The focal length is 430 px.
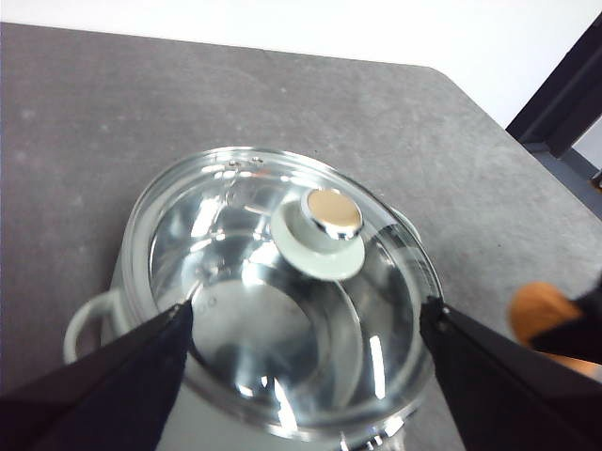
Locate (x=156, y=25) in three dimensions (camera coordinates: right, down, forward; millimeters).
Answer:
(-247, -328, 701)

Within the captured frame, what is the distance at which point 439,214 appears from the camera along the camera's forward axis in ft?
2.212

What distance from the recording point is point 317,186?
1.262 feet

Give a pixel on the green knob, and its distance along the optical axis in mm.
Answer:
(325, 236), 265 mm

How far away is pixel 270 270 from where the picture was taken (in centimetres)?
40.0

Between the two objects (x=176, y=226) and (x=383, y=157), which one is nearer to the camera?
(x=176, y=226)

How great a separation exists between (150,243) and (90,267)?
0.496ft

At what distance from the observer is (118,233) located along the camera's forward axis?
0.436 meters

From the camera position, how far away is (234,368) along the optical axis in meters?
0.367

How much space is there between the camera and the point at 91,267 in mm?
401

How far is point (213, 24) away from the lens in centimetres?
74.6

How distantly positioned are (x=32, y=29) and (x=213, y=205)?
19.09 inches

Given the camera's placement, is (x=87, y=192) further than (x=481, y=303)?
No

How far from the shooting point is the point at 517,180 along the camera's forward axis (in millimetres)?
857

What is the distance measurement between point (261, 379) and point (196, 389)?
14.7 centimetres

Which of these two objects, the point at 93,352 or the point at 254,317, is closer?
the point at 93,352

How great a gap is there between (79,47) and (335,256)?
0.562m

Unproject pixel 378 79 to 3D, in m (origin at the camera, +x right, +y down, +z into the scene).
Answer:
(0.155, -0.323, 0.939)
